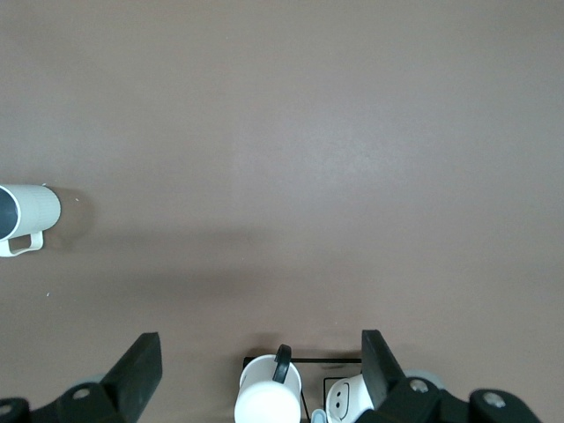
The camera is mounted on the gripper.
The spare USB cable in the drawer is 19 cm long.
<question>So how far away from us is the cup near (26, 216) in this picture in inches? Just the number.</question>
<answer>19.1</answer>
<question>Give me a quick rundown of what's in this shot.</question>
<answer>A plain beige-grey surface takes up most of the frame, with a white mug with a dark interior lying on its side at the left edge. At the bottom, a white mug with a dark handle and another white item sit by a thin black wire frame. Two black gripper fingers reach in from the bottom corners.</answer>
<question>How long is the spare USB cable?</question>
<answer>The spare USB cable is 19 cm long.</answer>
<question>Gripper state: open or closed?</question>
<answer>It's open, with a wide gap between the two black fingers.</answer>
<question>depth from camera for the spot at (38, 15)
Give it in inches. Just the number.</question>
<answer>21.4</answer>
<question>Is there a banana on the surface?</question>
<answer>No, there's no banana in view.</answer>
